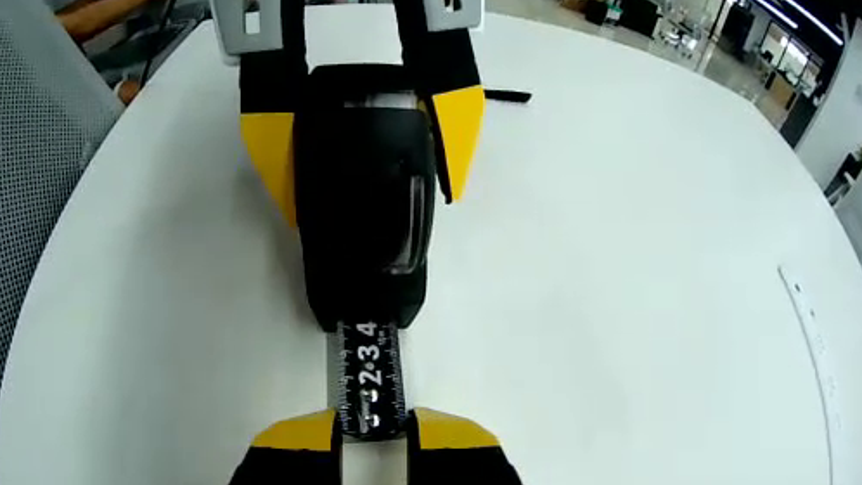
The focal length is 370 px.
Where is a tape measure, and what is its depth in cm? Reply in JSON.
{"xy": [369, 369], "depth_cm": 12.4}
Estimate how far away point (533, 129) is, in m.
0.241
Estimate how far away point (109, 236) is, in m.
0.167
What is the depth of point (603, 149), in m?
0.235
